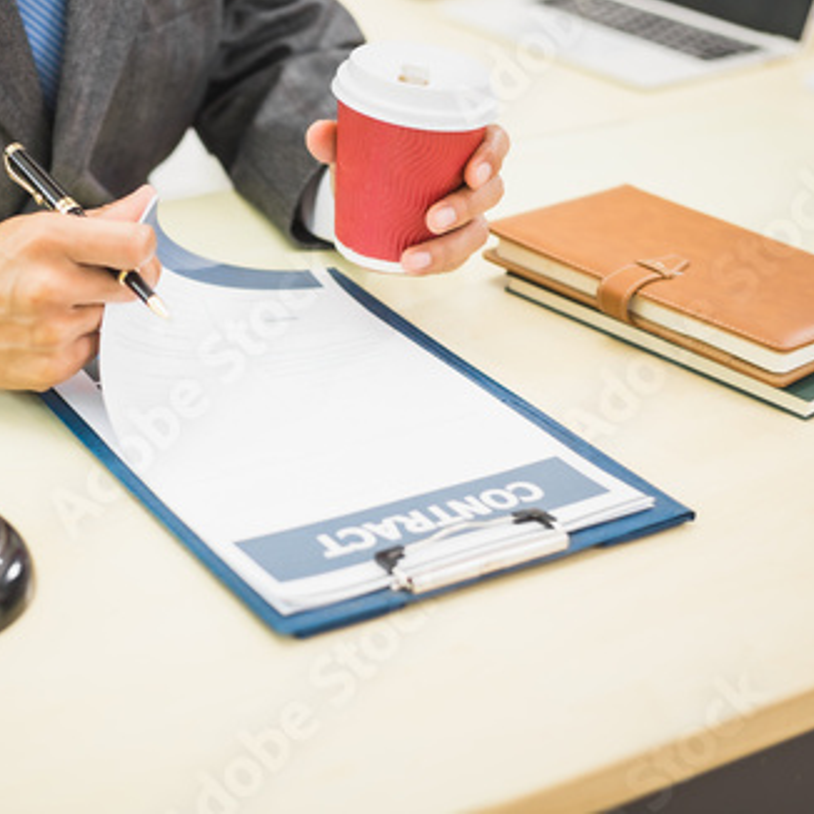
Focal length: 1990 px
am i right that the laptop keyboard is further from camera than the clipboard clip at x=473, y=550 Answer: Yes
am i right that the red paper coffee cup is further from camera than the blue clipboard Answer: Yes
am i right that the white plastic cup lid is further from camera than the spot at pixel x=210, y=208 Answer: No
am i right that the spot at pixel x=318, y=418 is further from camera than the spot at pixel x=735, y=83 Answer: No
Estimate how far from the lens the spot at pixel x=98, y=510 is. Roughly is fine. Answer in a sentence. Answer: In this image, the depth of the spot at pixel x=98, y=510 is roughly 104 cm.
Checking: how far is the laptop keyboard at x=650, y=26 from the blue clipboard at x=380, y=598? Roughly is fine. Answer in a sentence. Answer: The distance separating the laptop keyboard at x=650, y=26 and the blue clipboard at x=380, y=598 is roughly 106 cm.
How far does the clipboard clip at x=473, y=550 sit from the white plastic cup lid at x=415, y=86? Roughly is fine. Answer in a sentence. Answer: distance from the white plastic cup lid at x=415, y=86 to the clipboard clip at x=473, y=550 is roughly 28 cm
